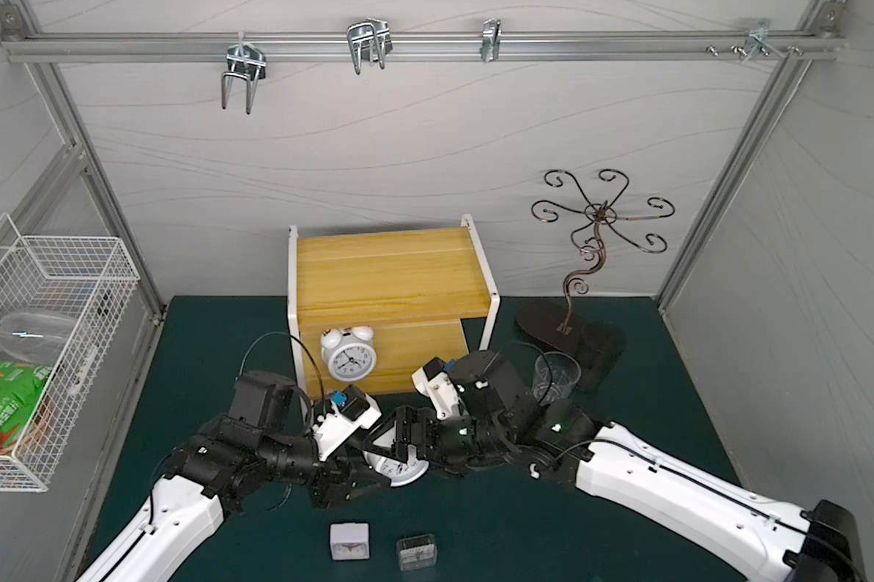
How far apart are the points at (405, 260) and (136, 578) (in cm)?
56.0
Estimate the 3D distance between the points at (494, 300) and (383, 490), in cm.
30.0
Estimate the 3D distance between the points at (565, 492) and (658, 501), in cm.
9.0
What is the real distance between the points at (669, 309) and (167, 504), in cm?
117.9
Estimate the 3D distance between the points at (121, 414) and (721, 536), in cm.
104.5
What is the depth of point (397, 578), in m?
0.848
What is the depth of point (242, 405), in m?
0.596
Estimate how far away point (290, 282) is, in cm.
76.6
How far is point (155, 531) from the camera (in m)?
0.481
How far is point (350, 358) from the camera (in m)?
0.861
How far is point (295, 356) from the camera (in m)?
0.787
